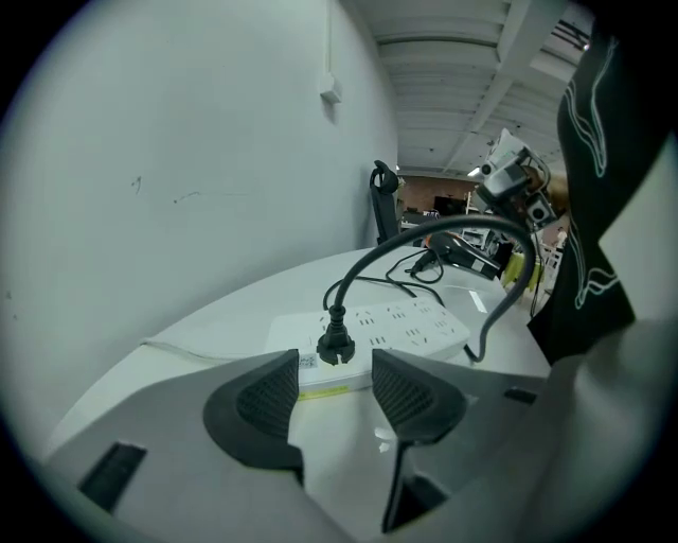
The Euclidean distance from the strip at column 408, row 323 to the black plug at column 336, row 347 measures 0.092 meters.
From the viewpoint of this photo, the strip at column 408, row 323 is 0.172 meters away.
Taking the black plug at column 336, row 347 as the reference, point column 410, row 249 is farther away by 0.435 meters.
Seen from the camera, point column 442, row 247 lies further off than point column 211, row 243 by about 0.196 meters.
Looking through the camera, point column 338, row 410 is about 0.113 meters away.
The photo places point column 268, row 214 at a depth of 0.351 meters.
